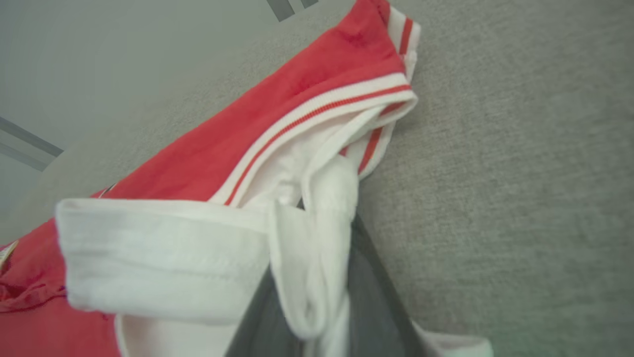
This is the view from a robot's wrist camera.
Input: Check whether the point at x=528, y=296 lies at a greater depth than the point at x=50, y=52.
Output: No.
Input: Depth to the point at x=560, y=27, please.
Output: It's roughly 10 centimetres from the lens.
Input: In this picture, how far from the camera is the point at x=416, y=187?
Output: I'd say 9 centimetres.
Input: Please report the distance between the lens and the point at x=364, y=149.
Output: Somewhere near 10 centimetres.
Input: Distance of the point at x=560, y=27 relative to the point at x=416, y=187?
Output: Somewhere around 9 centimetres.
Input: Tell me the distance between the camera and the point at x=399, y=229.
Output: Looks like 9 centimetres.
